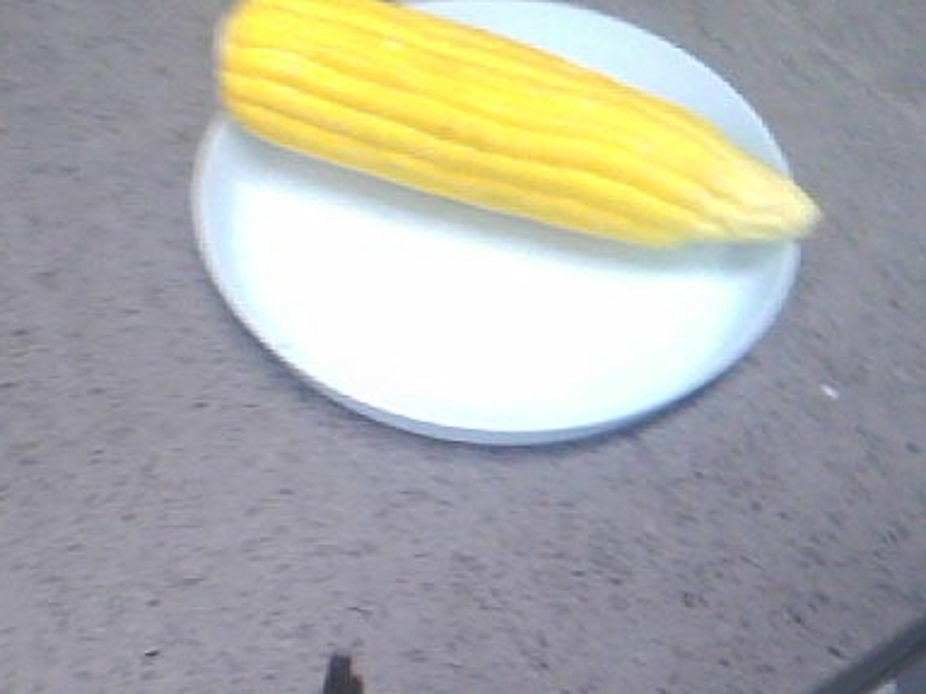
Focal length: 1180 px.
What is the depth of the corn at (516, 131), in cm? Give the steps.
Actual size: about 18.5 cm
Edges: (220, 36), (812, 226)
Size in pixels = sqrt((812 - 220)^2 + (226 - 36)^2) = 622 px
Depth = focal length * actual size / size in pixels = 1180 * 18.5 / 622 = 35.1 cm
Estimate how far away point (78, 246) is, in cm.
38.6
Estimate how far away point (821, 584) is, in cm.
31.7
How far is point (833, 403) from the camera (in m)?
0.347
